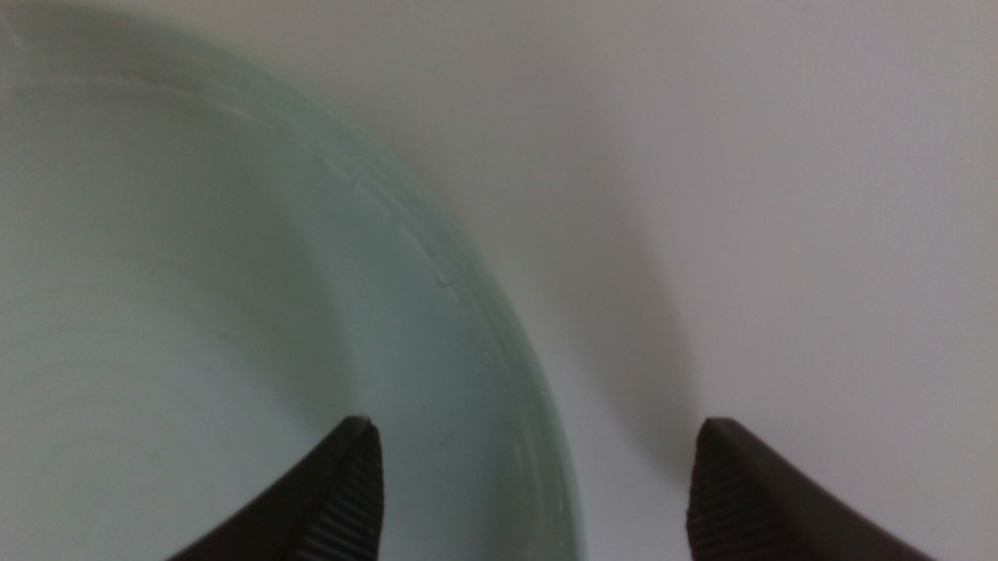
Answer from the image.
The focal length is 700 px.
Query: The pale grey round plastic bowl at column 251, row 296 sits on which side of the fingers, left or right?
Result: left
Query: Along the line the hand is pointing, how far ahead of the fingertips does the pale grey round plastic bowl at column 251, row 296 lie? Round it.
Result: 1 inch
